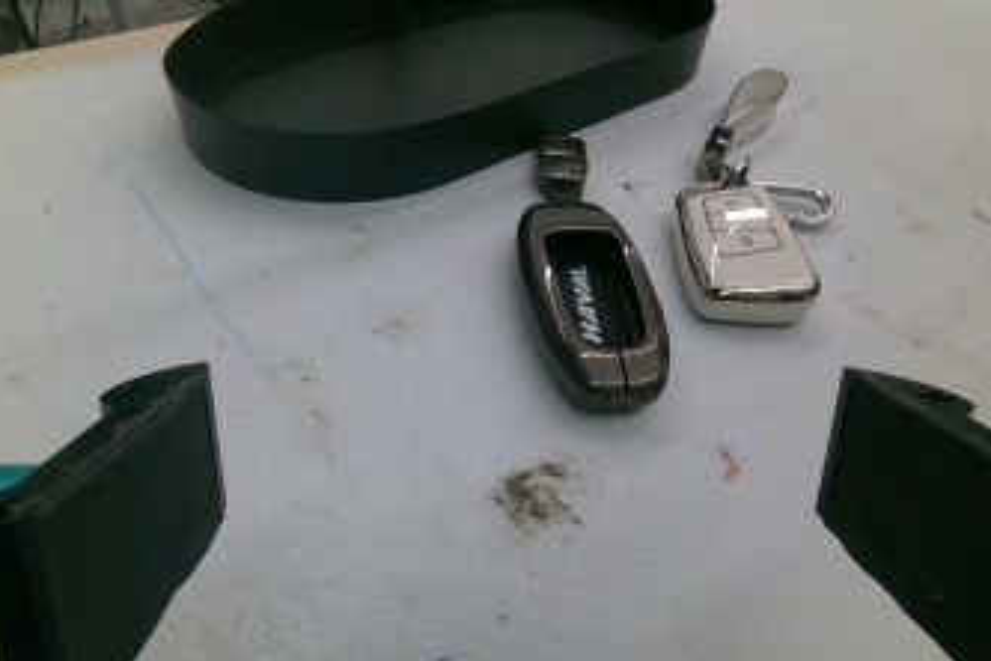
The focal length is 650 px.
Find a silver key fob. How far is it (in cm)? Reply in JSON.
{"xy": [751, 281], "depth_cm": 20.7}
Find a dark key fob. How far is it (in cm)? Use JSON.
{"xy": [587, 287], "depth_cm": 20.3}
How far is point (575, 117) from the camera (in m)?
0.29
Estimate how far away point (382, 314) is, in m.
0.21
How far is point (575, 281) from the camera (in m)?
0.20
